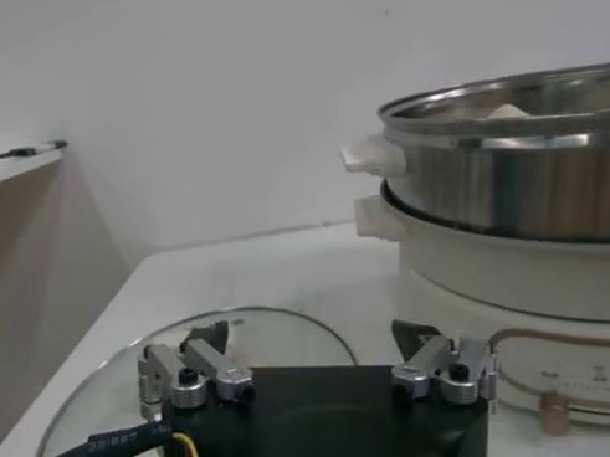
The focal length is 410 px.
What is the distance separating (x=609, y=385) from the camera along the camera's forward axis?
0.875 ft

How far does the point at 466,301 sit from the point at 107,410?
33.3cm

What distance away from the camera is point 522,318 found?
0.28 m

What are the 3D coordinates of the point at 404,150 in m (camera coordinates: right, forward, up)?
(0.075, 0.311, 0.059)

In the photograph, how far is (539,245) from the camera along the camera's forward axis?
0.25 m

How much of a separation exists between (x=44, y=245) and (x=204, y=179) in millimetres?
329

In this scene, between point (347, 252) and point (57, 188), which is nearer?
point (347, 252)

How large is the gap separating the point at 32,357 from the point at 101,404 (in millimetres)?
574

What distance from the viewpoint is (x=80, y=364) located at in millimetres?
448

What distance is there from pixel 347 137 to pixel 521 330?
0.46 metres

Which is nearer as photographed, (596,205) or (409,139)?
(596,205)

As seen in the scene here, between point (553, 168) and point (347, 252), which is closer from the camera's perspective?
point (553, 168)

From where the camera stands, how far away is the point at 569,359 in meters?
0.27

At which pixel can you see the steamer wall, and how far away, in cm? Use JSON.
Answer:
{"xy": [559, 186], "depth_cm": 23.4}

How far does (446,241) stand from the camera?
0.30 meters

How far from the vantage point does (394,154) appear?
31.5cm

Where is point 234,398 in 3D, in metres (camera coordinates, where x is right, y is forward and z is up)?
(-0.027, 0.154, -0.065)

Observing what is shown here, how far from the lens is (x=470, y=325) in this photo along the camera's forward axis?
30.8 cm

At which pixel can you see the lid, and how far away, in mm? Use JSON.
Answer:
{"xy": [262, 335], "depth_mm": 443}
